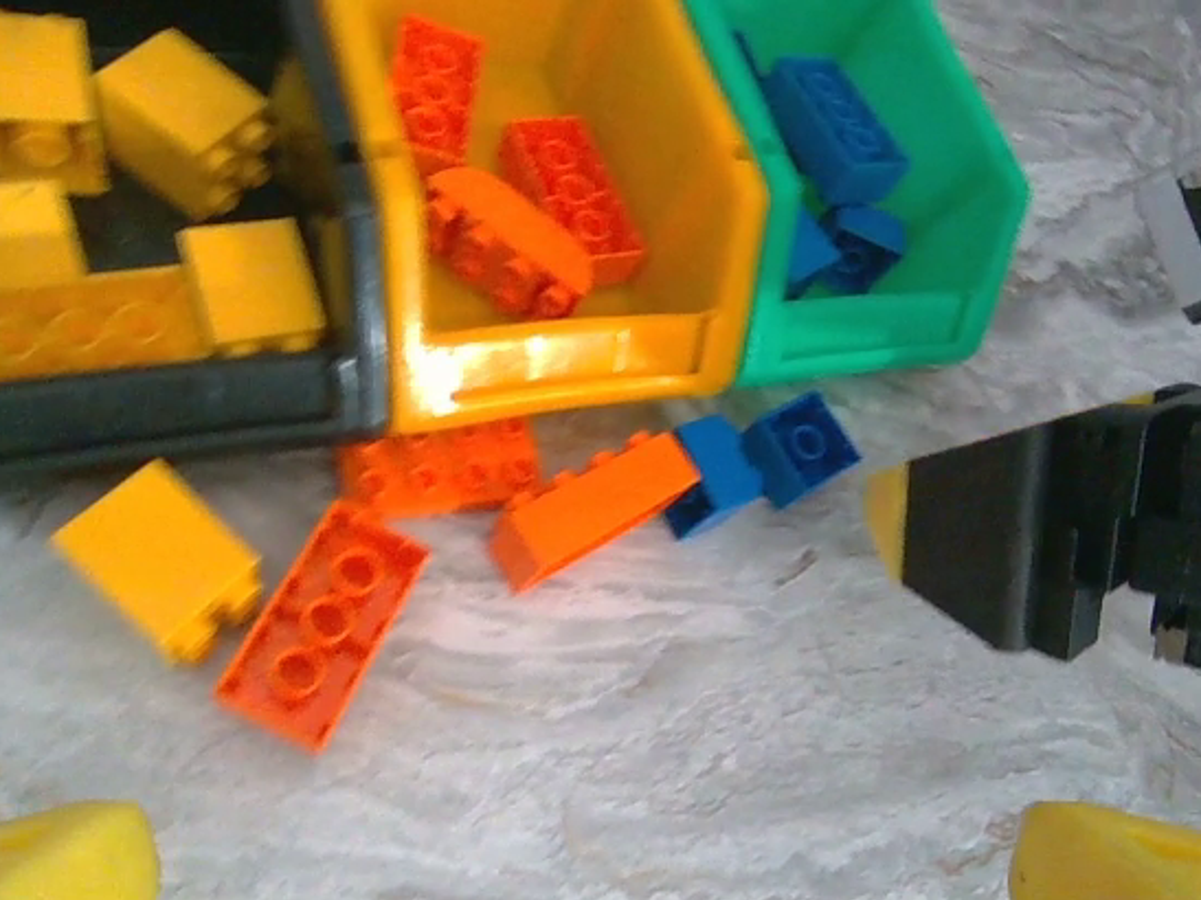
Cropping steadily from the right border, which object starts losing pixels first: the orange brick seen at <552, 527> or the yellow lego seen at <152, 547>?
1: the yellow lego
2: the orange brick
2
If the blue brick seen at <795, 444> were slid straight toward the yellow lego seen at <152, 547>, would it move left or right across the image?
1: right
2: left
2
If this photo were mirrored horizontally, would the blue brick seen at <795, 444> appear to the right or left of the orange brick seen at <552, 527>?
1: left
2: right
1
